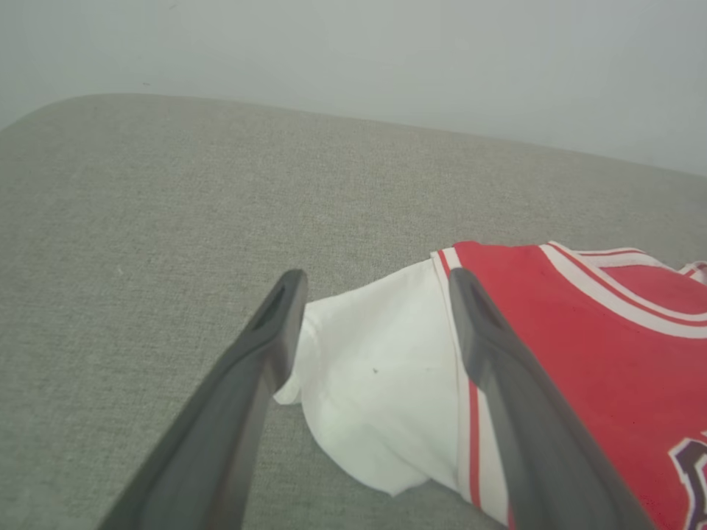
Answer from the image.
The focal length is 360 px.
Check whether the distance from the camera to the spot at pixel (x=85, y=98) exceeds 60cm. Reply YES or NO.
NO
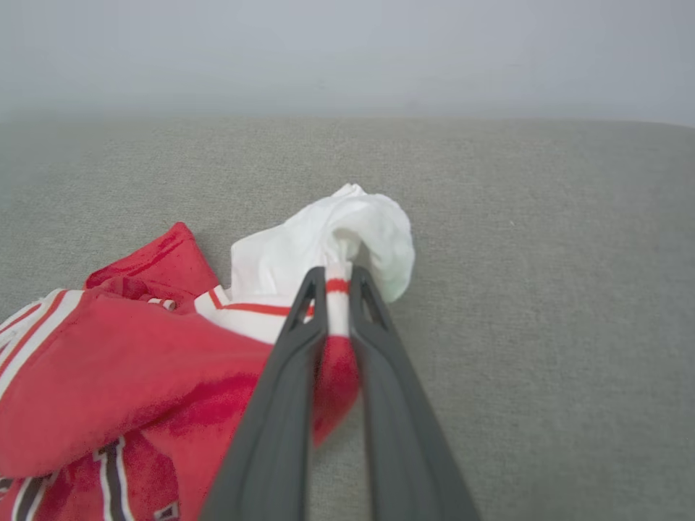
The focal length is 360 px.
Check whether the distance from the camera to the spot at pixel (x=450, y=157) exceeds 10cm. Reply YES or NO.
YES
